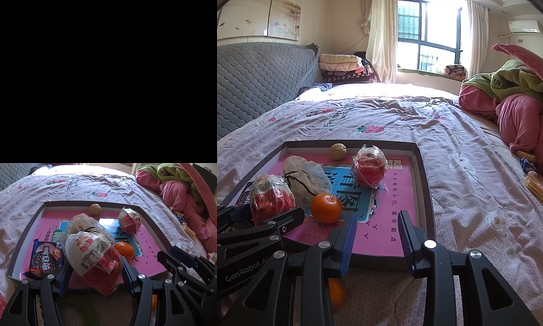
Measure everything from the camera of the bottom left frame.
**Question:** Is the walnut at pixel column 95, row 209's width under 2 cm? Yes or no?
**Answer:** No.

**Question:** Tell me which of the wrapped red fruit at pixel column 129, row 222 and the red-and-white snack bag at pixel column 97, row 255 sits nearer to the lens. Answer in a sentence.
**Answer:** Of the wrapped red fruit at pixel column 129, row 222 and the red-and-white snack bag at pixel column 97, row 255, the camera is closer to the red-and-white snack bag.

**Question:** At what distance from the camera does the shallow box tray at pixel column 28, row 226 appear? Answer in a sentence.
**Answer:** The range from the camera to the shallow box tray at pixel column 28, row 226 is 15.7 cm.

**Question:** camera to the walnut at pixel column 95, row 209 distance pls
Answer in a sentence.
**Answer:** The z-distance from the camera to the walnut at pixel column 95, row 209 is 24.3 cm.

